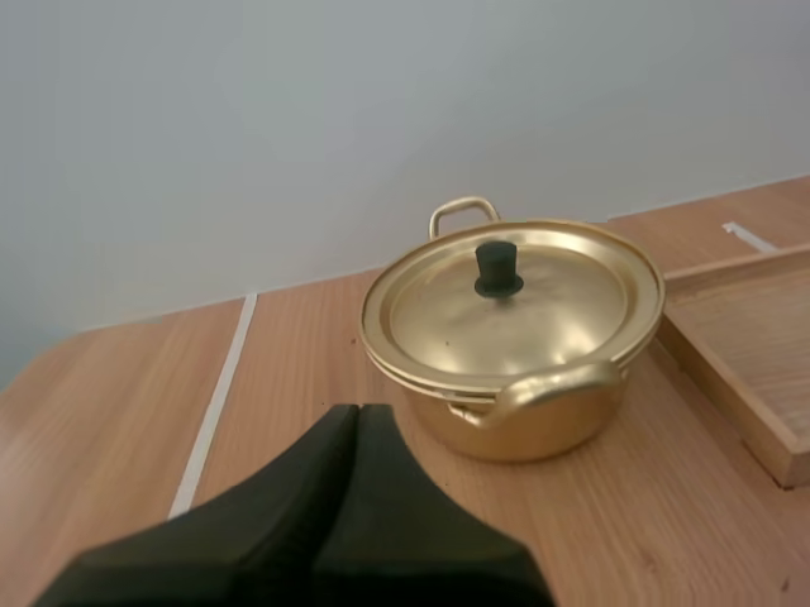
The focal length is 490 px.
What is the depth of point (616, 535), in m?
0.225
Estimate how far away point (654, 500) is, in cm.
23.6
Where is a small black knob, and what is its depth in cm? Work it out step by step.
Position in the image: (498, 268)
Opposite edges: (499, 240), (499, 297)
Apparent size = 297 - 240 = 57 px
Physical size ~ 3.1 cm
Distance from the camera = focal length * physical size / apparent size = 490 * 3.1 / 57 = 26.6 cm
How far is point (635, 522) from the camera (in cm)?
22.9
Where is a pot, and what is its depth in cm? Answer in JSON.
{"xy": [543, 424], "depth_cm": 23.6}
